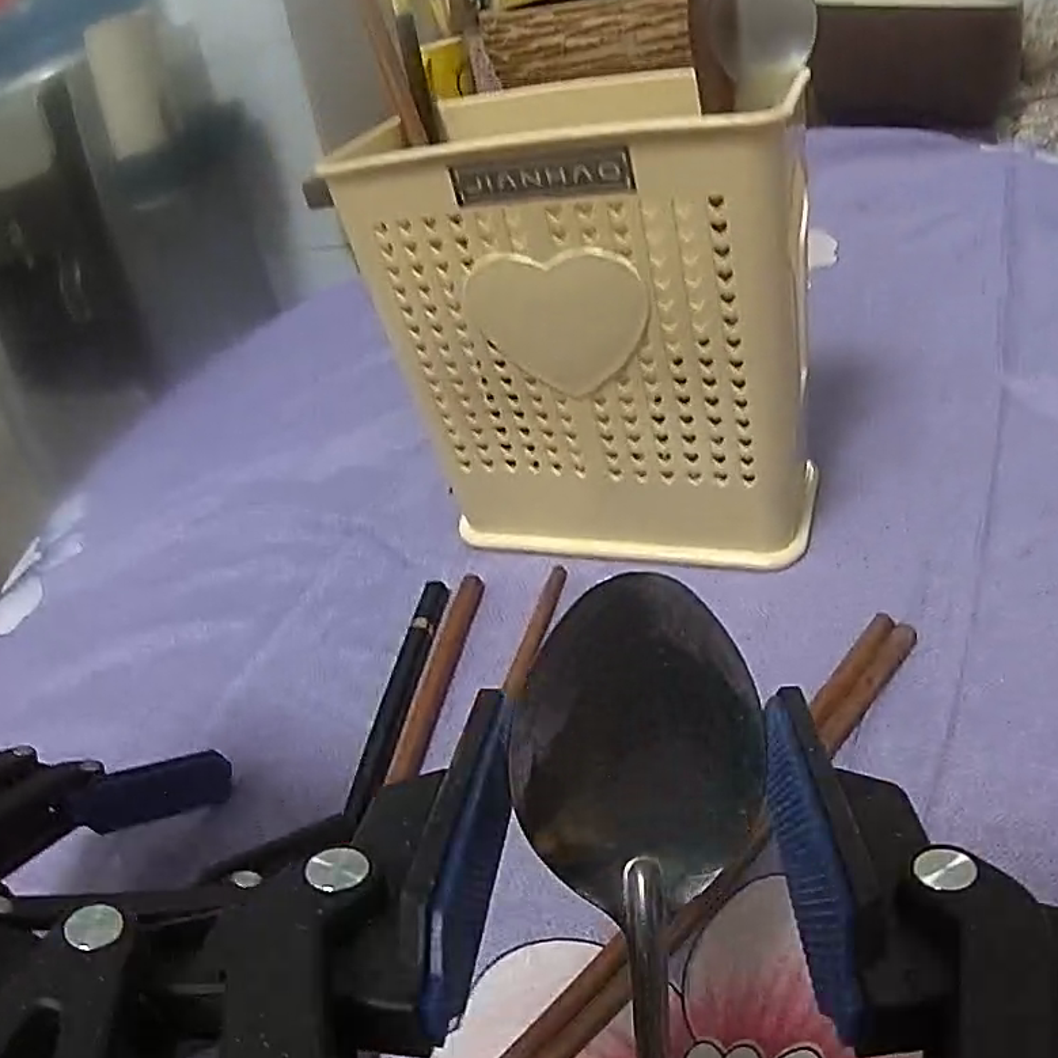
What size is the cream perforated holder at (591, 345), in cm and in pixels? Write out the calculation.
Real size ≈ 16.8 cm
Edges: (562, 84), (572, 555)
Size in the image = sqrt((572 - 562)^2 + (555 - 84)^2) = 471 px
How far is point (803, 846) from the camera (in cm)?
9.4
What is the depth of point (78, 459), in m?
1.04
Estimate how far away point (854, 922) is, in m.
0.07
